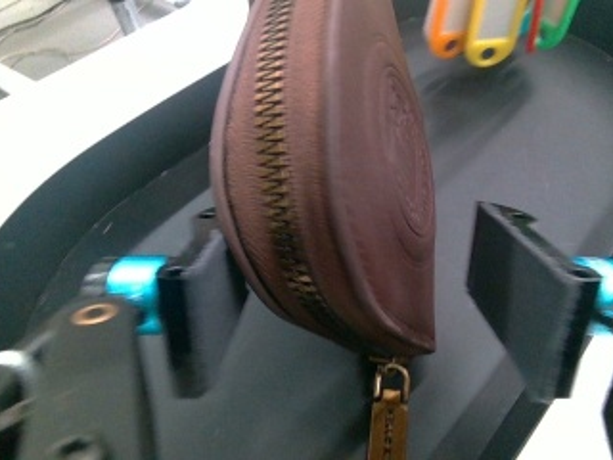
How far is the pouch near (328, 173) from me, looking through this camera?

Approximately 7.0 cm

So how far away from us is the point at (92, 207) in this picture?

Approximately 15.5 cm

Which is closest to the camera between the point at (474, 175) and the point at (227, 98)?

The point at (227, 98)

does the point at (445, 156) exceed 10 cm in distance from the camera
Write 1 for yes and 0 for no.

1

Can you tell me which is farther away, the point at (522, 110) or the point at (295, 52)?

The point at (522, 110)

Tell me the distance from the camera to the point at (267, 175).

Approximately 6.9 cm

